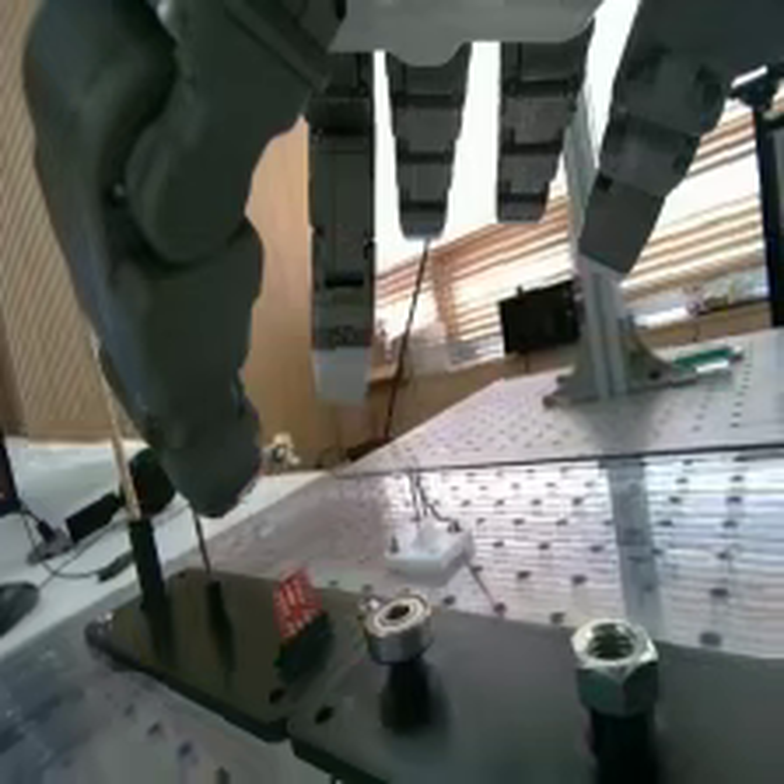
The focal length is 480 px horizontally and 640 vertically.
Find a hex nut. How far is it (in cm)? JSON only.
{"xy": [617, 659], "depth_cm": 11.9}
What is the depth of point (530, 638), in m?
0.162
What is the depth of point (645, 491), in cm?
26.0
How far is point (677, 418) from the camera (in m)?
0.362
